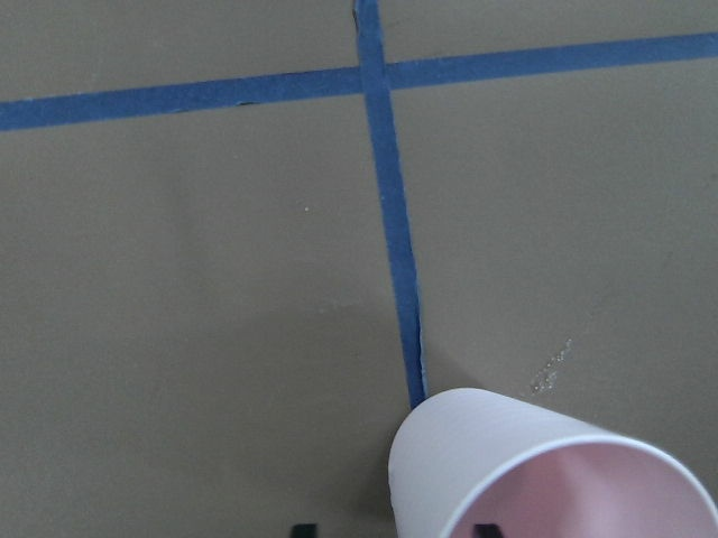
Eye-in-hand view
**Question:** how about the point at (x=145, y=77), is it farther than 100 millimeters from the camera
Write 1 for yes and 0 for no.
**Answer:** 1

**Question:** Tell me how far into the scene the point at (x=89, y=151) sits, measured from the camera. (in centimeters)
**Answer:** About 18.4 centimeters.

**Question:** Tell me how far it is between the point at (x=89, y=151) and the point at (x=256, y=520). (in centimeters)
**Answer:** About 14.7 centimeters.

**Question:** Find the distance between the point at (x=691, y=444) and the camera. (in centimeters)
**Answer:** About 21.8 centimeters.

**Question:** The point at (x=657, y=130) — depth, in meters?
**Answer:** About 0.213 meters.

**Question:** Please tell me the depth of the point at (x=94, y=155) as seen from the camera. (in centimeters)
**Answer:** About 18.4 centimeters.

